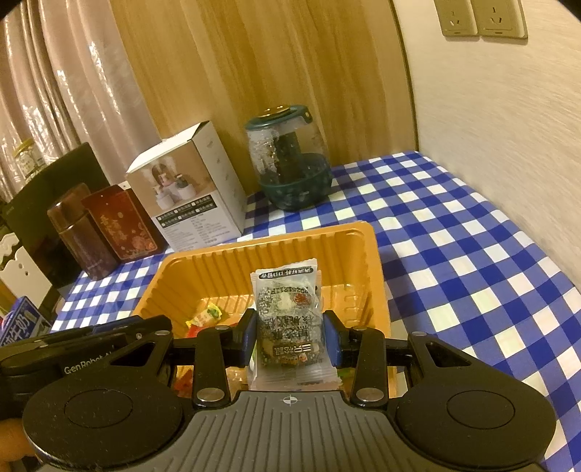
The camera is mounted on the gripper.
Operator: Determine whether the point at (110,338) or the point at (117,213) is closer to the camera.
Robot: point at (110,338)
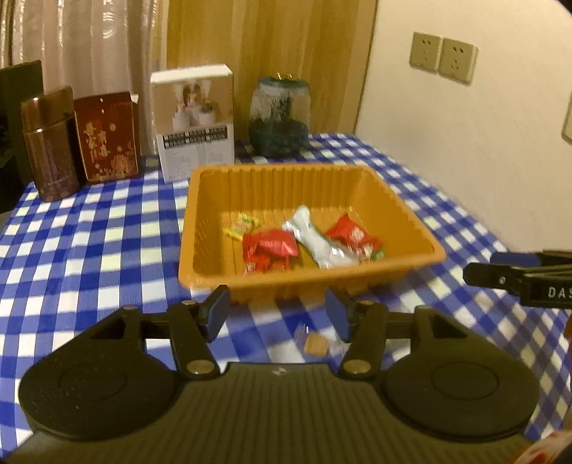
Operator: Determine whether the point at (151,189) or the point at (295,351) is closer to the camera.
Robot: point at (295,351)
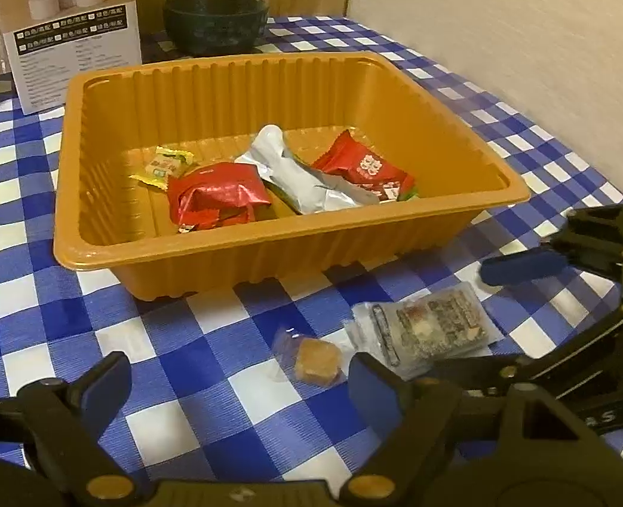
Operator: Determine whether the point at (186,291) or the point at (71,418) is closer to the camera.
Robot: point at (71,418)
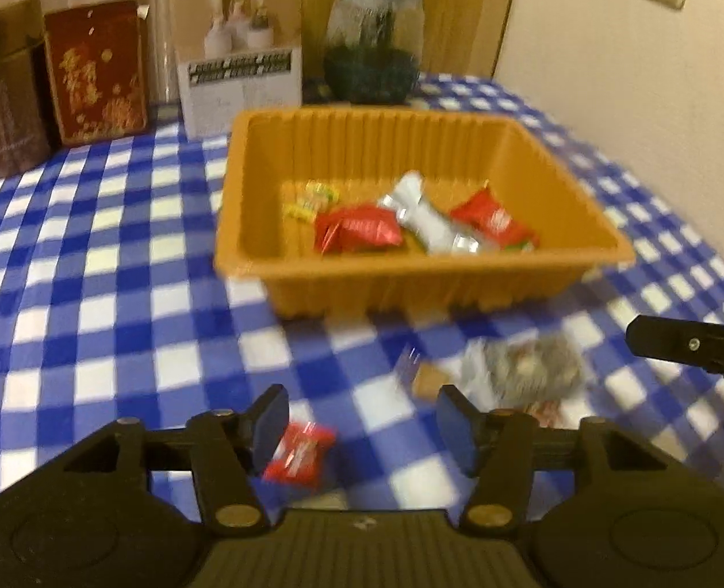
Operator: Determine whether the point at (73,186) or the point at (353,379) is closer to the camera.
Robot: point at (353,379)
